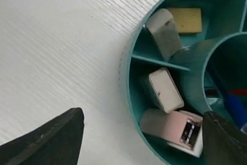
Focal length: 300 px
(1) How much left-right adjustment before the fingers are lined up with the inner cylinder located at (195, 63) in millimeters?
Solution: Maybe 33 mm right.
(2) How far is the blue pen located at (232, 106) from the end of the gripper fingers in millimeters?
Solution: Approximately 75 mm.
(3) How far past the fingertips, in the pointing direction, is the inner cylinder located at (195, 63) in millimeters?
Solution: Around 51 mm to go.
